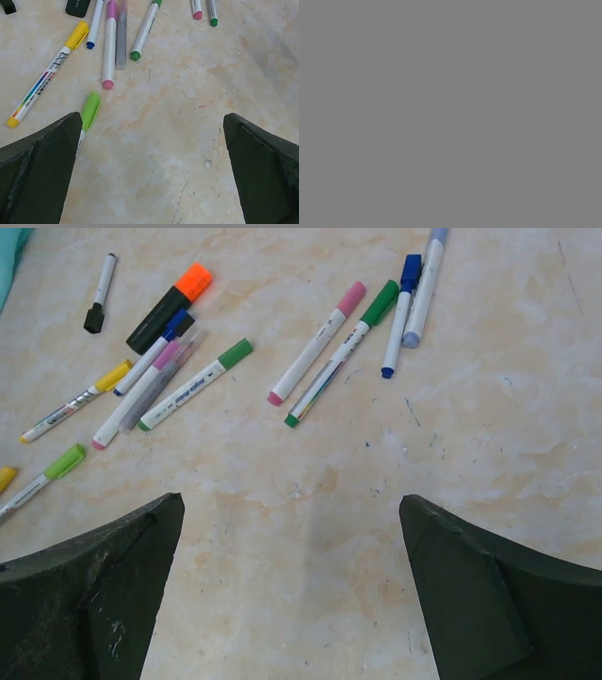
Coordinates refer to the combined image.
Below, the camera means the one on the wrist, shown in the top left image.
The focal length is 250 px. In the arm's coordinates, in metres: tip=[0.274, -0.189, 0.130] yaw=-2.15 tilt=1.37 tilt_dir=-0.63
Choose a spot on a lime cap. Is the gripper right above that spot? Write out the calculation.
Lime cap: at (91, 108)
Where the gripper would land: (125, 159)
Offset right in the picture ≈ -0.040 m
Offset up in the picture ≈ 0.046 m
Picture right, in the arm's axes = (cos(yaw), sin(yaw)) = (cos(-2.15), sin(-2.15)) = (-0.547, -0.837)
Picture up, in the arm's axes = (-sin(yaw), cos(yaw)) = (0.837, -0.547)
Move = offset right × picture right + offset up × picture up = -0.040 × (-0.547, -0.837) + 0.046 × (0.837, -0.547) = (0.060, 0.008) m
New position = tip + move = (0.274, -0.189) + (0.060, 0.008) = (0.334, -0.181) m
Distance to move = √(0.060² + 0.008²) = 0.061 m
Lined up (within 0.02 m)? 0.061 ≥ 0.02, so no
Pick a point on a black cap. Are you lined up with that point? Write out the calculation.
Black cap: at (5, 0)
Where the gripper would land: (125, 159)
Offset right in the picture ≈ -0.148 m
Offset up in the picture ≈ 0.158 m
Picture right, in the arm's axes = (cos(yaw), sin(yaw)) = (cos(-2.15), sin(-2.15)) = (-0.547, -0.837)
Picture up, in the arm's axes = (-sin(yaw), cos(yaw)) = (0.837, -0.547)
Move = offset right × picture right + offset up × picture up = -0.148 × (-0.547, -0.837) + 0.158 × (0.837, -0.547) = (0.213, 0.037) m
New position = tip + move = (0.274, -0.189) + (0.213, 0.037) = (0.487, -0.152) m
Distance to move = √(0.213² + 0.037²) = 0.216 m
Lined up (within 0.02 m)? 0.216 ≥ 0.02, so no
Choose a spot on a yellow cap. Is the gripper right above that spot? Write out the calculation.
Yellow cap: at (79, 34)
Where the gripper would land: (125, 159)
Offset right in the picture ≈ -0.065 m
Offset up in the picture ≈ 0.133 m
Picture right, in the arm's axes = (cos(yaw), sin(yaw)) = (cos(-2.15), sin(-2.15)) = (-0.547, -0.837)
Picture up, in the arm's axes = (-sin(yaw), cos(yaw)) = (0.837, -0.547)
Move = offset right × picture right + offset up × picture up = -0.065 × (-0.547, -0.837) + 0.133 × (0.837, -0.547) = (0.147, -0.018) m
New position = tip + move = (0.274, -0.189) + (0.147, -0.018) = (0.421, -0.207) m
Distance to move = √(0.147² + (-0.018)²) = 0.148 m
Lined up (within 0.02 m)? 0.148 ≥ 0.02, so no
